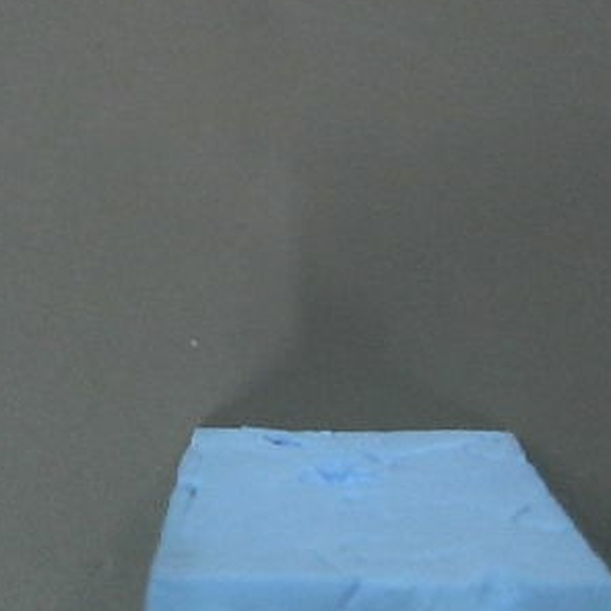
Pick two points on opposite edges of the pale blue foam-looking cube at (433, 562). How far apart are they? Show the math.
Physical size ≈ 5.5 cm
Edge pixels: (153, 562), (601, 562)
Size in the image = 601 - 153 = 448 px
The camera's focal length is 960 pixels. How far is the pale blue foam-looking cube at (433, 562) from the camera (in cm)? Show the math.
Depth = focal length · physical size / size in the image = 960 · 5.5 / 448 = 11.8 cm
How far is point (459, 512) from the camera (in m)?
0.13
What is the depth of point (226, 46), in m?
0.17
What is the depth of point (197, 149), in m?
0.17
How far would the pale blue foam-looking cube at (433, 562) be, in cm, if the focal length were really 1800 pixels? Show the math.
Depth = focal length · physical size / size in the image = 1800 · 5.5 / 448 = 22.1 cm
